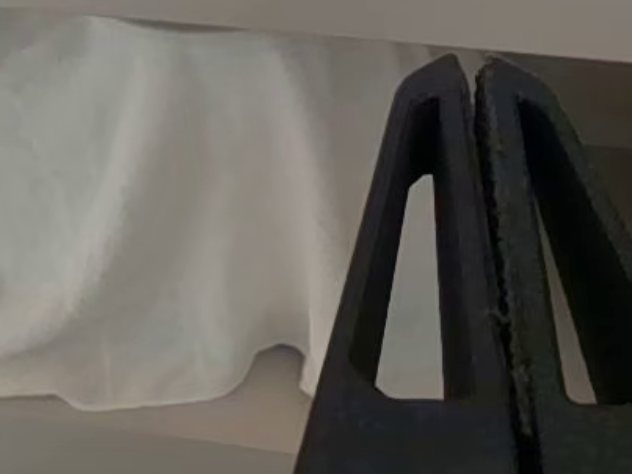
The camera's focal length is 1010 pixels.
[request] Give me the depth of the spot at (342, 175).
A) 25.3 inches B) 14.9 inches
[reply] A
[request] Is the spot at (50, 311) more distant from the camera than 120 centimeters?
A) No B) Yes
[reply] A
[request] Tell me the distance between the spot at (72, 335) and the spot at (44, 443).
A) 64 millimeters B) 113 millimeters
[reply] B
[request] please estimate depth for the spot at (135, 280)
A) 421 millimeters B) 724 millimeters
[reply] B
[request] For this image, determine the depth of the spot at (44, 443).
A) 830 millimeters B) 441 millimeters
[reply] A
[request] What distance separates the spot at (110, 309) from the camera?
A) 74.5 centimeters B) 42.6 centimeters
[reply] A
